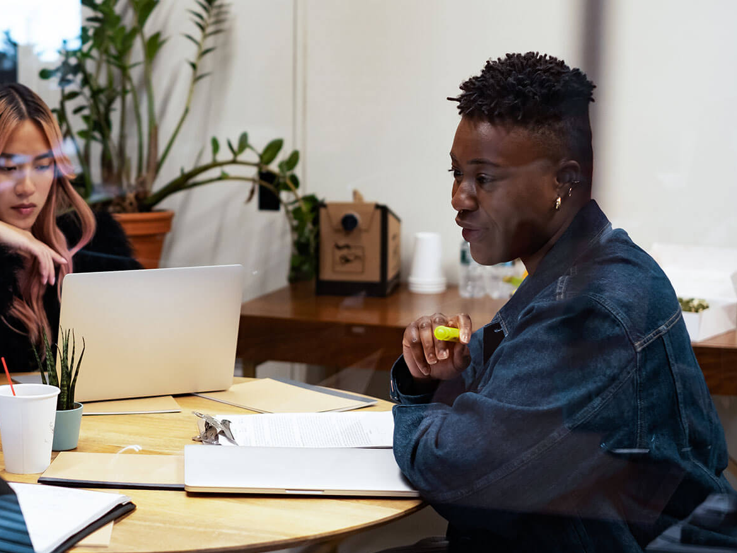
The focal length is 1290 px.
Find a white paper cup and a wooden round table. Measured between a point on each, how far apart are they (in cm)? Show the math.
White paper cup: pixel (26, 425), depth ≈ 190.6 cm
Wooden round table: pixel (181, 511), depth ≈ 181.5 cm
Gap across the image ≈ 25.7 cm
Depth gap = 190.6 − 181.5 = 9.1 cm
Distance = √(gap across the image² + depth gap²) = √(25.7² + 9.1²) = 27.3 cm
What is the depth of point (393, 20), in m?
2.498
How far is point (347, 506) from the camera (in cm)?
184.1
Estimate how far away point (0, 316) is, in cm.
236.7
